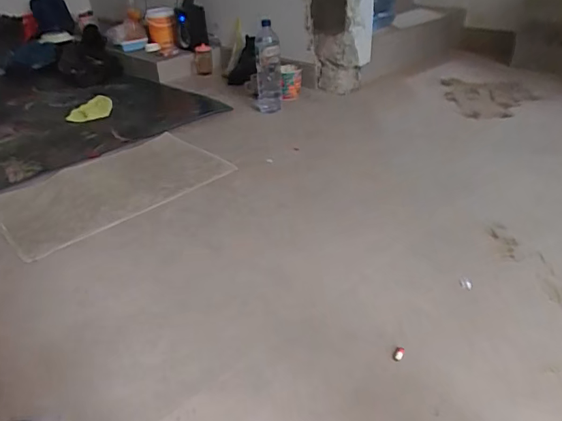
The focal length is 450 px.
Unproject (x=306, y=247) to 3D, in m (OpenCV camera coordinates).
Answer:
(0.054, 0.077, 0.937)

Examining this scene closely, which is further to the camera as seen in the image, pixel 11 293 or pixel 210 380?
pixel 11 293

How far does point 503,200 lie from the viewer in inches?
39.67

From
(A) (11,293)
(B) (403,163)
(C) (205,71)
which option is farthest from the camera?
(C) (205,71)

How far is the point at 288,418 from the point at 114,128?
53.08 inches

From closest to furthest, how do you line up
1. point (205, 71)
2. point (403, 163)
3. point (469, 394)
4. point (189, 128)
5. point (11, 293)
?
point (469, 394) < point (11, 293) < point (403, 163) < point (189, 128) < point (205, 71)

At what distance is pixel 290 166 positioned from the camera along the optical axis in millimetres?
1351

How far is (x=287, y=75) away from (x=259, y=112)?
0.171 m

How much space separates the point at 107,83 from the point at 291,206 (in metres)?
1.364

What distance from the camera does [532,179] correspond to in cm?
109.3

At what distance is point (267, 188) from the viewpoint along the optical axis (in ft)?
3.756

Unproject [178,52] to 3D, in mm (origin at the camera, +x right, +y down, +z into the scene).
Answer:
(-483, -745, 2125)

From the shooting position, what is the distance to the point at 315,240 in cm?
95.6

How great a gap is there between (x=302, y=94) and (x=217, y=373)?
129.8 centimetres

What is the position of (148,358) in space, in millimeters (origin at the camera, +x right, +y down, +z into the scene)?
(-214, 238, 710)

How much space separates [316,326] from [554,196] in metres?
0.672

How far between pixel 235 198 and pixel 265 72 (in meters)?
0.656

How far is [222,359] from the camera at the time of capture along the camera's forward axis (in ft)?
2.323

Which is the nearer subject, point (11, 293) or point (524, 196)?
point (11, 293)

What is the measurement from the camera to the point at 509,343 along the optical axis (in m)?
0.701

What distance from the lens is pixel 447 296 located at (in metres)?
0.797

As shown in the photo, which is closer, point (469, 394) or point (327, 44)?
point (469, 394)

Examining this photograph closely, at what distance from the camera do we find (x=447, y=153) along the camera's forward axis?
121.2 centimetres
